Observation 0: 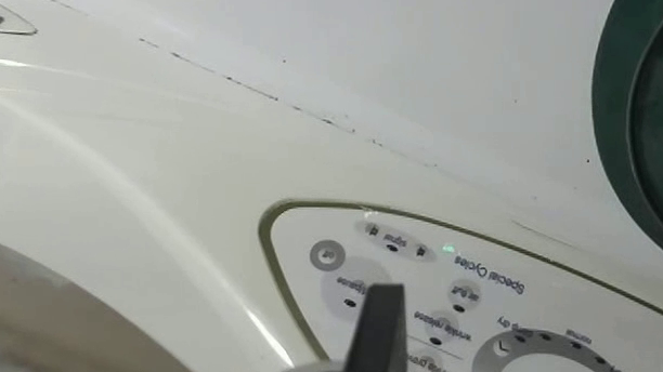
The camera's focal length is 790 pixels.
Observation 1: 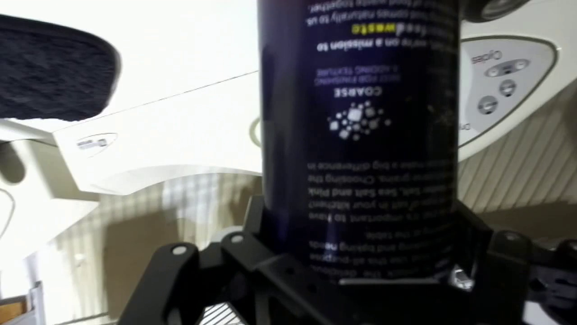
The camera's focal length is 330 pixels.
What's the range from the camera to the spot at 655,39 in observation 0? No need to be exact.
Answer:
roughly 36 centimeters
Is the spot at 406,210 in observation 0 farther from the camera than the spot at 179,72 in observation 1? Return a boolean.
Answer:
true
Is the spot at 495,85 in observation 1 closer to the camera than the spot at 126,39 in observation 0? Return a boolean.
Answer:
true
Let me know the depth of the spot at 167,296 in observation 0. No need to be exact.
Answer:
roughly 46 centimeters
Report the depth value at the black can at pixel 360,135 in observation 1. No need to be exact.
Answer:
roughly 10 centimeters
